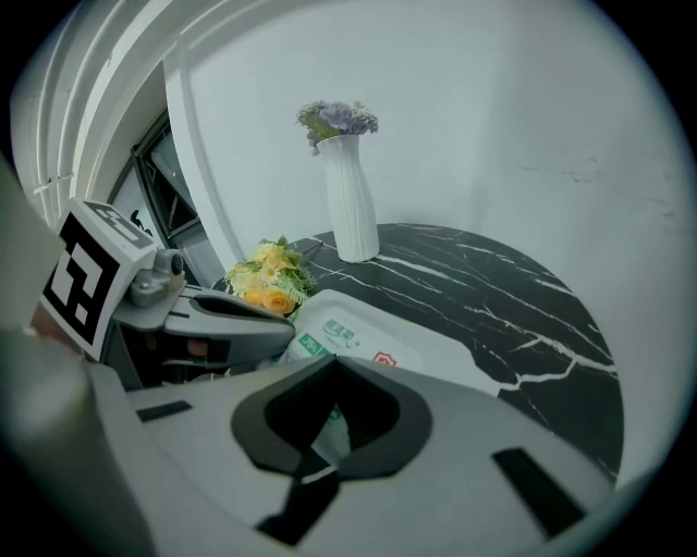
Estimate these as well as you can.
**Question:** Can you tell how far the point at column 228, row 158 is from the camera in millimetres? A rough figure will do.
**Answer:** Approximately 464 mm.

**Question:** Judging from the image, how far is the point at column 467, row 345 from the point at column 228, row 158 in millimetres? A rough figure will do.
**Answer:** Approximately 843 mm.

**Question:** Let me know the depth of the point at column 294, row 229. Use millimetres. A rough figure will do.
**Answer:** Approximately 612 mm.

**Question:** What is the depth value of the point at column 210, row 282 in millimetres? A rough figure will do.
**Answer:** Approximately 1302 mm.

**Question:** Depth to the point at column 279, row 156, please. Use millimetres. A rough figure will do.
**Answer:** Approximately 462 mm.

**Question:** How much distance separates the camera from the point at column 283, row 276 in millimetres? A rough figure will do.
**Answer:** Approximately 242 mm.

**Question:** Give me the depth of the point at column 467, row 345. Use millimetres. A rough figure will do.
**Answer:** Approximately 143 mm.

